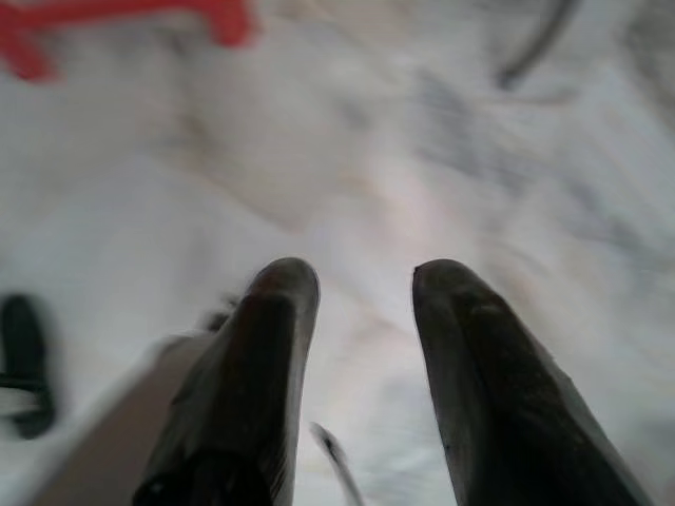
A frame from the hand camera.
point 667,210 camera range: 30 in
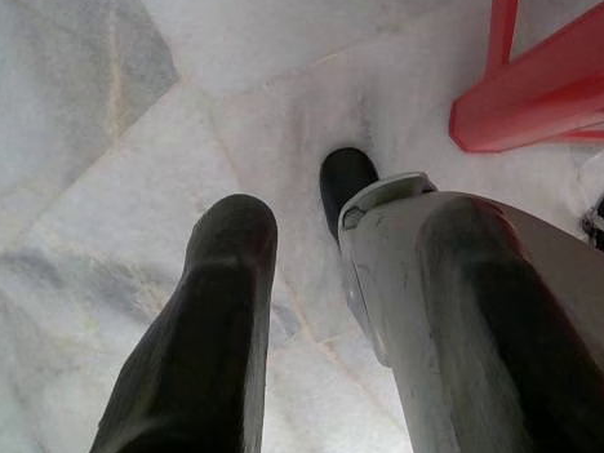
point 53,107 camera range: 25 in
